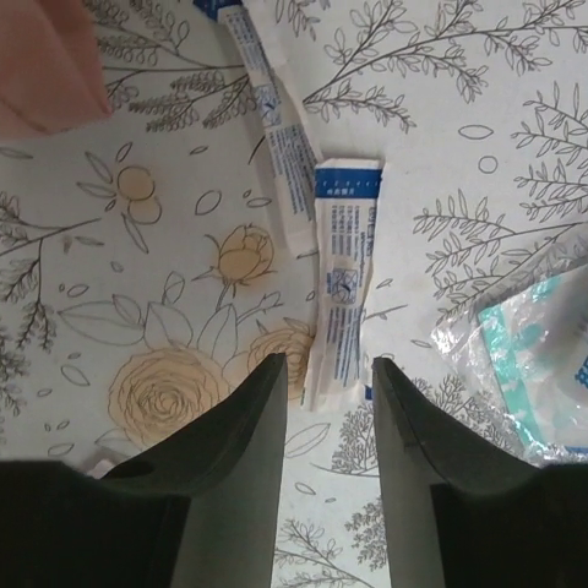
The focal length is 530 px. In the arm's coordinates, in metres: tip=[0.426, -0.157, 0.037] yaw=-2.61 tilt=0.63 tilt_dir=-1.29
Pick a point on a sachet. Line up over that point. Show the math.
Sachet: pixel (344, 263)
Where the gripper would land: (318, 335)
Offset right in the picture ≈ 0.008 m
Offset up in the picture ≈ 0.025 m
Picture right, in the arm's axes = (cos(yaw), sin(yaw)) = (cos(-2.61), sin(-2.61)) = (-0.862, -0.507)
Picture up, in the arm's axes = (-sin(yaw), cos(yaw)) = (0.507, -0.862)
Move = offset right × picture right + offset up × picture up = 0.008 × (-0.862, -0.507) + 0.025 × (0.507, -0.862) = (0.006, -0.026) m
New position = tip + move = (0.426, -0.157) + (0.006, -0.026) = (0.432, -0.183) m
Length of the move = √(0.006² + (-0.026)²) = 0.027 m
Lined up before the move (within 0.02 m)? 0.027 ≥ 0.02, so no
